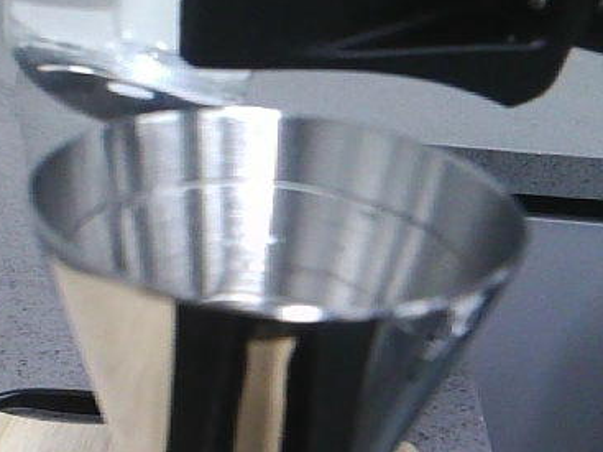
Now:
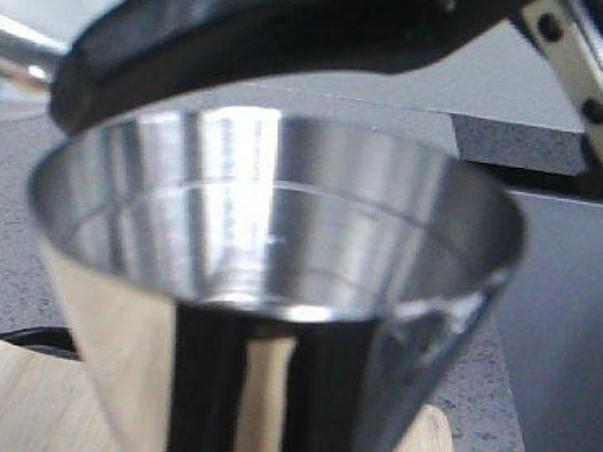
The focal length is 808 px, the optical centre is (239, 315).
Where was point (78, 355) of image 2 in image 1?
[56, 414]
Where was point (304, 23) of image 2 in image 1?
hidden
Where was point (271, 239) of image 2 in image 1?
moved
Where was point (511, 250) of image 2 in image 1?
on the gripper
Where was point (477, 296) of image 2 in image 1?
on the gripper
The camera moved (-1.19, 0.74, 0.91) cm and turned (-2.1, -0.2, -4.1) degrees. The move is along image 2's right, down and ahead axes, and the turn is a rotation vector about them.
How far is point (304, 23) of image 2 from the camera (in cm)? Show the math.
Same point in image 1: hidden, so can't triangulate
Depth by eye ≈ 12.2 cm
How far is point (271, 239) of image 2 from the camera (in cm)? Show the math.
Same point in image 1: it moved, so can't triangulate
Depth by eye ≈ 12.0 cm
